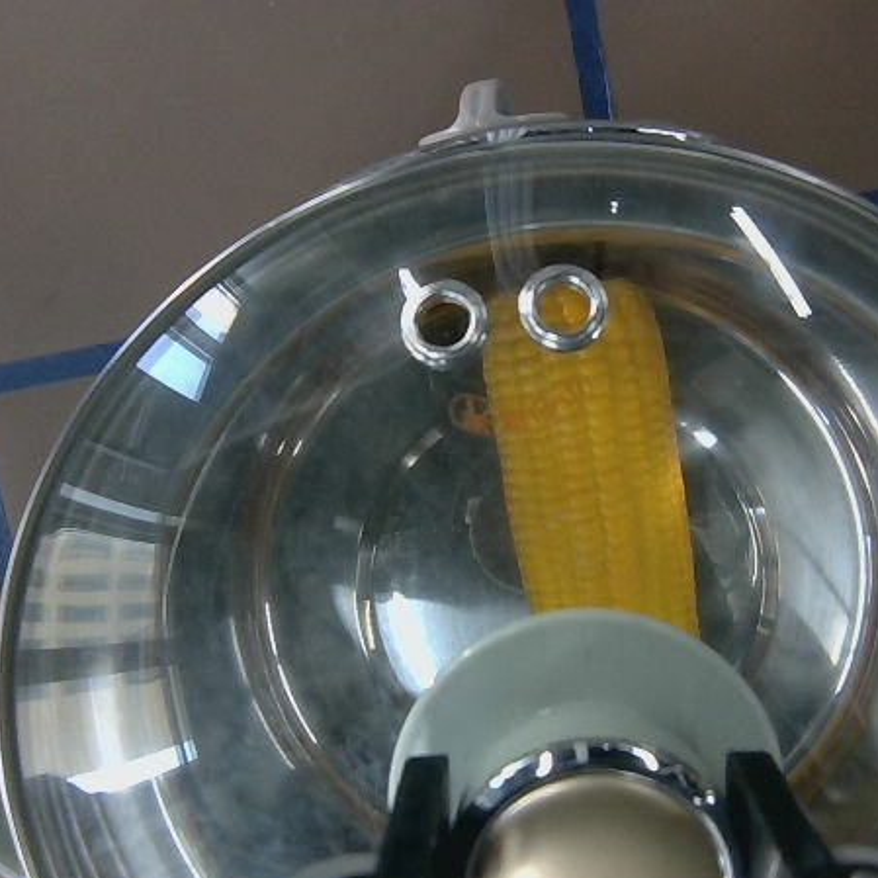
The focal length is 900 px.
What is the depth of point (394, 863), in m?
0.12
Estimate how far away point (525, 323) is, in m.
0.22
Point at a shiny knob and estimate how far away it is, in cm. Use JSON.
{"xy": [581, 859], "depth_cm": 13.4}
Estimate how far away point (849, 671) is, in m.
0.26
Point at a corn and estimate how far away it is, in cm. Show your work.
Pixel: (595, 470)
Endpoints: (504, 480), (680, 454)
Size in pixels = sqrt((680 - 504)**2 + (480 - 454)**2) = 178 px
Physical size ~ 4.7 cm
Distance from the camera = focal length * physical size / size in pixels = 900 * 4.7 / 178 = 23.8 cm
